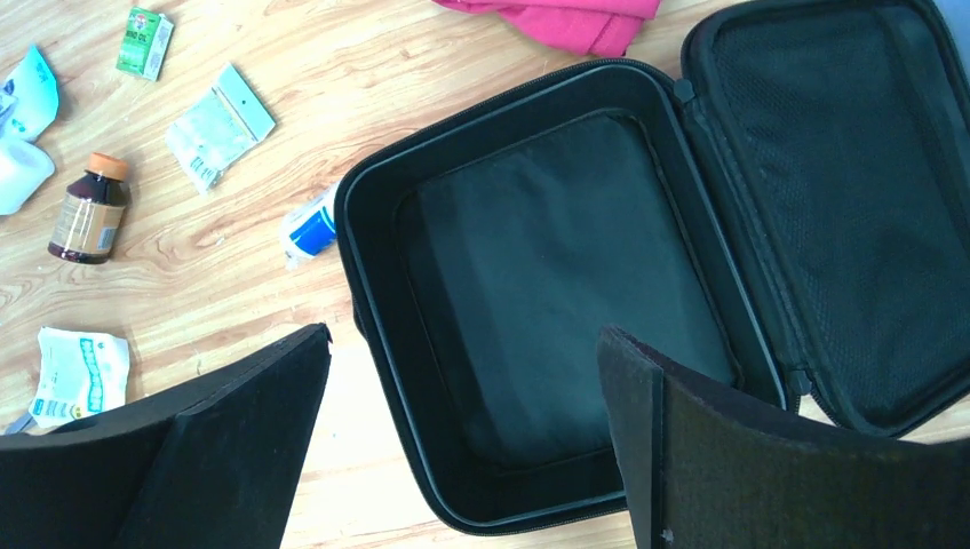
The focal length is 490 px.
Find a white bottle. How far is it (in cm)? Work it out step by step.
Pixel: (308, 229)
Edge pixels: (301, 207), (327, 246)
Apparent size = sqrt((327 - 301)^2 + (246 - 207)^2) = 47 px
Real size ≈ 3.9 cm
Distance = focal length * real size / apparent size = 490 * 3.9 / 47 = 40.7 cm
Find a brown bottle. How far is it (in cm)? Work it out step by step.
Pixel: (95, 200)
Edge pixels: (75, 261), (110, 157)
Apparent size = sqrt((110 - 75)^2 + (261 - 157)^2) = 110 px
Real size ≈ 10.0 cm
Distance = focal length * real size / apparent size = 490 * 10.0 / 110 = 44.5 cm
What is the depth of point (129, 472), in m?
0.066
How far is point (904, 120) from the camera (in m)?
0.286
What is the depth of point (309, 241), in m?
0.397
